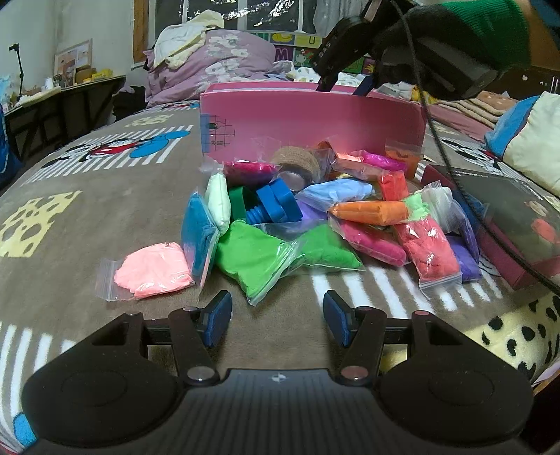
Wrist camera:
How much distance lies between pixel (x=357, y=96) and pixel (x=293, y=12), point to point?
A) 310.4 centimetres
B) 1077.1 centimetres
C) 166.6 centimetres
D) 578.2 centimetres
C
Taking 7 centimetres as the threshold, is pixel (x=361, y=311) beyond it from the camera?
A) No
B) Yes
B
Tell me whether pixel (x=423, y=55) is closer to the camera than pixel (x=183, y=94).
A) No
B) Yes
B
Camera-wise, pixel (x=125, y=181) or pixel (x=293, y=12), which is closer?
A) pixel (x=125, y=181)
B) pixel (x=293, y=12)
A
Which is nearer in depth, pixel (x=357, y=96) or pixel (x=484, y=292)?
A) pixel (x=484, y=292)
B) pixel (x=357, y=96)
A
What distance separates pixel (x=183, y=94) from pixel (x=484, y=292)?
A) 239.2 centimetres
B) 126.2 centimetres
B
Between pixel (x=361, y=311) and pixel (x=125, y=181), what's the distance?
A) 50.4 centimetres
B) 79.2 centimetres
C) 32.0 centimetres
D) 124.6 centimetres
C
